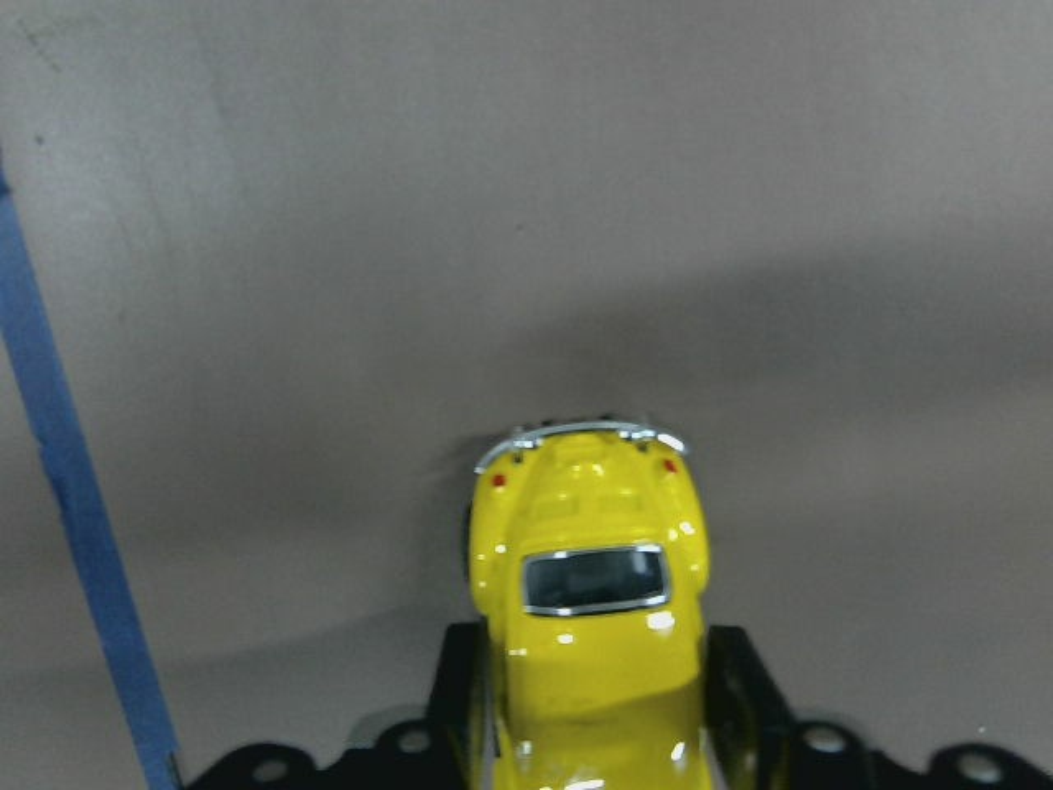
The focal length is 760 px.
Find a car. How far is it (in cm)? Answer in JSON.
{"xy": [586, 525], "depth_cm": 14.1}
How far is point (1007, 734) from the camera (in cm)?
18.3
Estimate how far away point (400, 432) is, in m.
0.164
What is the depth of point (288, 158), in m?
0.151
